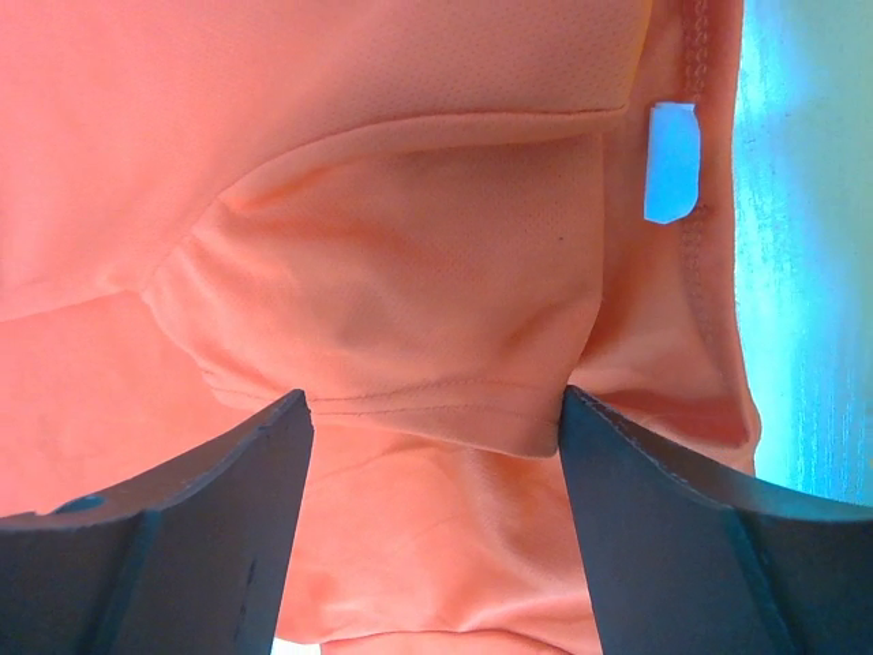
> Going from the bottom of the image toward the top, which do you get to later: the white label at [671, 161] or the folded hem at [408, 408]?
The white label.
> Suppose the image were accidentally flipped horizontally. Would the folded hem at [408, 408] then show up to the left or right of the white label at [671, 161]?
Right.
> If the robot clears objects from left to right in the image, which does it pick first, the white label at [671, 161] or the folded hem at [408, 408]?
The folded hem.
